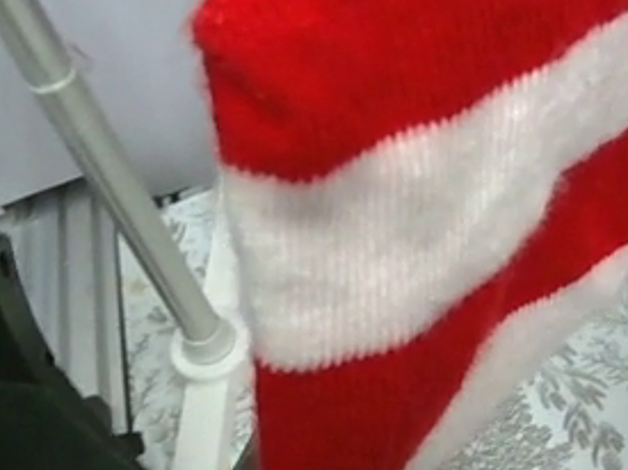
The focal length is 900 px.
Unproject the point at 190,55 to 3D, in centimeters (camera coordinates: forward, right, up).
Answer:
(66.3, -8.9, 12.9)

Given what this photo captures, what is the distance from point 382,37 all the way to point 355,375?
0.082 ft

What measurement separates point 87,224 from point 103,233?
0.071ft

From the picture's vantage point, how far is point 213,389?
556 mm

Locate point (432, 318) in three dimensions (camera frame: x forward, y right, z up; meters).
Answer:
(0.069, 0.009, -0.006)

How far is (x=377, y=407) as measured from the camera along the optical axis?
70mm

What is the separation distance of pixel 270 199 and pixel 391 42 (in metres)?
0.013

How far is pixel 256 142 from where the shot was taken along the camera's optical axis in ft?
0.189

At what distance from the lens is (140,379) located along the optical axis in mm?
605

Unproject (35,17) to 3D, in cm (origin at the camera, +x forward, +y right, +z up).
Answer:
(37.0, -11.2, 8.7)

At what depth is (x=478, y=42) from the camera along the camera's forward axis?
0.061m

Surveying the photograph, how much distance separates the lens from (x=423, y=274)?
0.218 ft

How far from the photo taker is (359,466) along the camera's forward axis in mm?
73

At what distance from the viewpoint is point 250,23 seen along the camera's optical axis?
5.5 centimetres

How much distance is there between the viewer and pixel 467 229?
0.220ft
